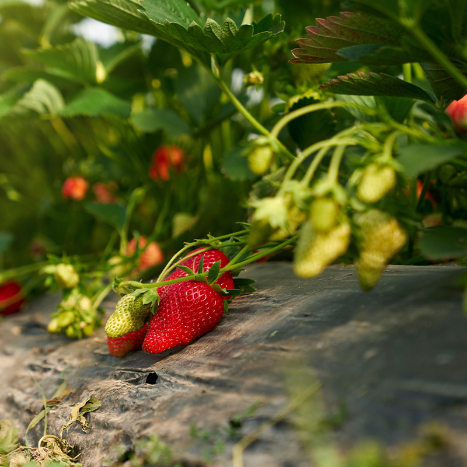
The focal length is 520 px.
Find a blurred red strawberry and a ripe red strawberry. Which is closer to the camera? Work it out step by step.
Blurred red strawberry: at (147, 254), depth ≈ 37.7 cm
Ripe red strawberry: at (183, 316), depth ≈ 24.7 cm
Depths: 24.7 < 37.7
Closer to the camera: ripe red strawberry
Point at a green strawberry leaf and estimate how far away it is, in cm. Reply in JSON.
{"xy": [375, 86], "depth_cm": 22.0}
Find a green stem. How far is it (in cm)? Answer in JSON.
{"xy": [205, 274], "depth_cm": 24.9}
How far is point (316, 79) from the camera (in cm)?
29.3
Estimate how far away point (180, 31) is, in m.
0.237
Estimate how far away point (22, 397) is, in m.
0.285
